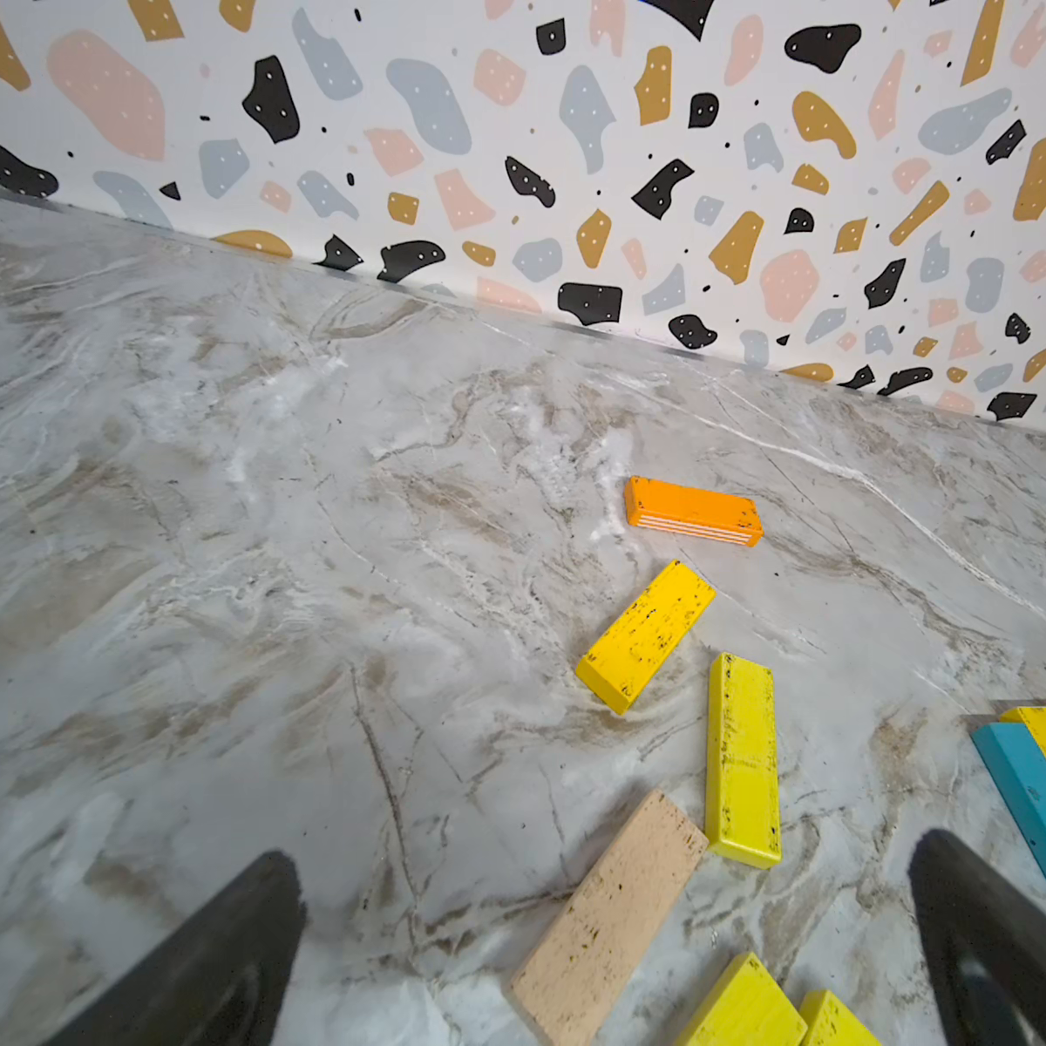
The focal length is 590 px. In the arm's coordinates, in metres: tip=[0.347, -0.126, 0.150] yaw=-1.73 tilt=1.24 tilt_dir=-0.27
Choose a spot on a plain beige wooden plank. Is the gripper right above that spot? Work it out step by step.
Plain beige wooden plank: pixel (573, 974)
Going straight down, the gripper lands at: (453, 1006)
Error right in the picture ≈ 0.036 m
Error up in the picture ≈ 0.008 m
Picture right, in the arm's axes = (cos(yaw), sin(yaw)) = (cos(-1.73), sin(-1.73)) = (-0.159, -0.987)
Picture up, in the arm's axes = (-sin(yaw), cos(yaw)) = (0.987, -0.159)
Move = error right × picture right + error up × picture up = 0.036 × (-0.159, -0.987) + 0.008 × (0.987, -0.159) = (0.002, -0.037) m
Target = tip + move = (0.347, -0.126) + (0.002, -0.037) = (0.349, -0.163) m
Length of the move = √(0.002² + (-0.037)²) = 0.037 m
Lined up (within 0.02 m)? 0.037 ≥ 0.02, so no
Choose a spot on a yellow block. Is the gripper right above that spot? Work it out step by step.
Yellow block: pixel (631, 651)
Going straight down, the gripper lands at: (453, 1006)
Error right in the picture ≈ 0.062 m
Error up in the picture ≈ 0.130 m
Picture right, in the arm's axes = (cos(yaw), sin(yaw)) = (cos(-1.73), sin(-1.73)) = (-0.159, -0.987)
Picture up, in the arm's axes = (-sin(yaw), cos(yaw)) = (0.987, -0.159)
Move = error right × picture right + error up × picture up = 0.062 × (-0.159, -0.987) + 0.130 × (0.987, -0.159) = (0.118, -0.082) m
Target = tip + move = (0.347, -0.126) + (0.118, -0.082) = (0.465, -0.208) m
Length of the move = √(0.118² + (-0.082)²) = 0.144 m
Lined up (within 0.02 m)? 0.144 ≥ 0.02, so no
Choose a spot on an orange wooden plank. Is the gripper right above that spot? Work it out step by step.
Orange wooden plank: pixel (666, 506)
Going straight down, the gripper lands at: (453, 1006)
Error right in the picture ≈ 0.090 m
Error up in the picture ≈ 0.229 m
Picture right, in the arm's axes = (cos(yaw), sin(yaw)) = (cos(-1.73), sin(-1.73)) = (-0.159, -0.987)
Picture up, in the arm's axes = (-sin(yaw), cos(yaw)) = (0.987, -0.159)
Move = error right × picture right + error up × picture up = 0.090 × (-0.159, -0.987) + 0.229 × (0.987, -0.159) = (0.212, -0.125) m
Target = tip + move = (0.347, -0.126) + (0.212, -0.125) = (0.559, -0.251) m
Length of the move = √(0.212² + (-0.125)²) = 0.246 m
Lined up (within 0.02 m)? 0.246 ≥ 0.02, so no
